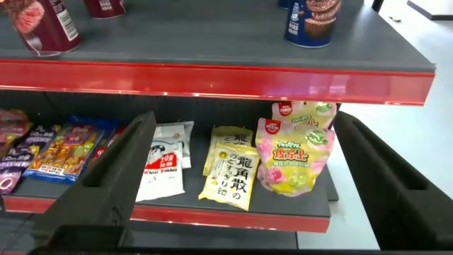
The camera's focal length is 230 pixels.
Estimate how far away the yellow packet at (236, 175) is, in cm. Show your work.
Physical size ≈ 11.9 cm
Edges: (211, 169), (253, 180)
Size in pixels = sqrt((253 - 211)^2 + (180 - 169)^2) = 43 px
Distance = focal length * physical size / size in pixels = 230 * 11.9 / 43 = 63.7 cm
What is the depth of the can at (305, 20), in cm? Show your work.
Physical size ≈ 5.8 cm
Edges: (287, 18), (333, 25)
Size in pixels = sqrt((333 - 287)^2 + (25 - 18)^2) = 47 px
Distance = focal length * physical size / size in pixels = 230 * 5.8 / 47 = 28.4 cm
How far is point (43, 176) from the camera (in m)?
0.64
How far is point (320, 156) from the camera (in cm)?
52.2
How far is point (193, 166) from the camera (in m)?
0.68
